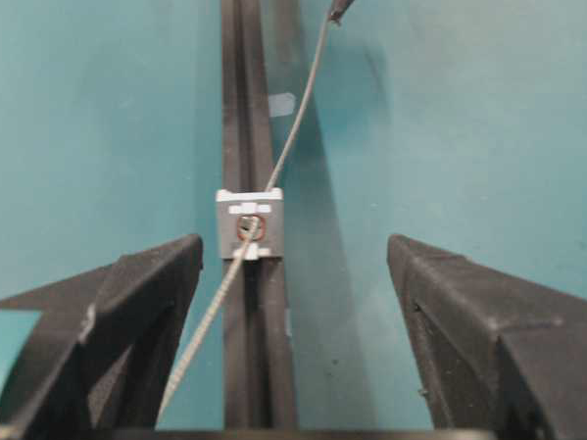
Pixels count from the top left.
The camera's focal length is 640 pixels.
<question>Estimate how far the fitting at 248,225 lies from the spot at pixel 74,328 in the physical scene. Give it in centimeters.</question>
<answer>11.1 centimeters</answer>
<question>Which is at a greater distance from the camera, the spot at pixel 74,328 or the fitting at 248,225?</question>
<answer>the fitting at 248,225</answer>
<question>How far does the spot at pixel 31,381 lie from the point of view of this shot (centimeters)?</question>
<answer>7.2 centimeters</answer>
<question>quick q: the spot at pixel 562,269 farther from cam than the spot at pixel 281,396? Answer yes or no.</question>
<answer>yes</answer>
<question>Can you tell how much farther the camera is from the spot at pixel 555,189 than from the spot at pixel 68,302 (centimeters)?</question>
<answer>19.1 centimeters</answer>
